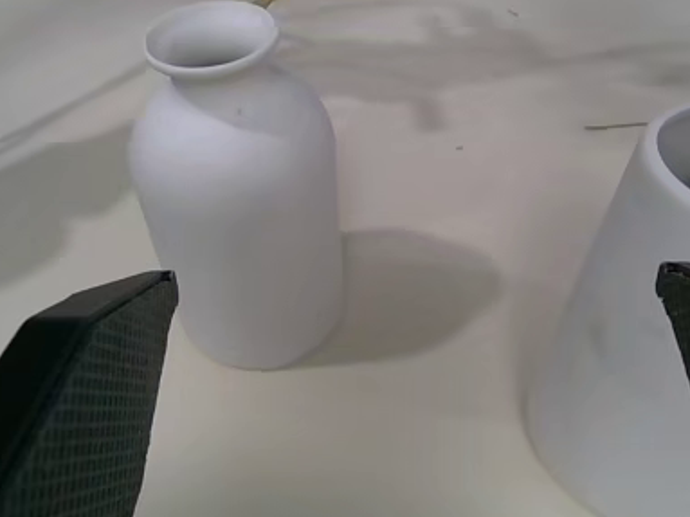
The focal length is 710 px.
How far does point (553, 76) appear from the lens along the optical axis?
1.433 feet

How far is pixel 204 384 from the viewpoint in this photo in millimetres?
298

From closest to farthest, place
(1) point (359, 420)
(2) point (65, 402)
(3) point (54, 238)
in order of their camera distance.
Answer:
(2) point (65, 402), (1) point (359, 420), (3) point (54, 238)

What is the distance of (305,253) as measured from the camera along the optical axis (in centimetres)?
26.5

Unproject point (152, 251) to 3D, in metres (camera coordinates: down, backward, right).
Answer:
(-0.004, -0.347, -0.093)

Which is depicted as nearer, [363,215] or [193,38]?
[193,38]

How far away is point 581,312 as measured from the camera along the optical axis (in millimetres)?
222

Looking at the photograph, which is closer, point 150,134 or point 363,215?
point 150,134

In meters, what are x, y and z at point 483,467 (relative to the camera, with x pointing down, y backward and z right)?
(0.078, -0.267, 0.052)

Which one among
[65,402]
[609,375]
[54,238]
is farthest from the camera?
[54,238]

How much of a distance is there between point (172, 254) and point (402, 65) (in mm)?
245

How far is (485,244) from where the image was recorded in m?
0.343

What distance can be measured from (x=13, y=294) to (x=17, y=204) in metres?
0.064

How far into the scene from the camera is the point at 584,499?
25.1 centimetres

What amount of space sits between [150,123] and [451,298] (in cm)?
15.4

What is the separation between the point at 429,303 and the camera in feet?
1.054

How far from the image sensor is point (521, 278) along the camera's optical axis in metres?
0.328

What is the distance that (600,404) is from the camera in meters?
0.220

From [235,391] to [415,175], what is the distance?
0.153 m

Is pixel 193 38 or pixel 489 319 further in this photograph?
pixel 489 319

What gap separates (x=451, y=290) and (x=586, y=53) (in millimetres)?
224

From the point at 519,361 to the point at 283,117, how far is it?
0.143 m

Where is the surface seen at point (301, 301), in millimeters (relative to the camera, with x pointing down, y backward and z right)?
(16, -279, -17)
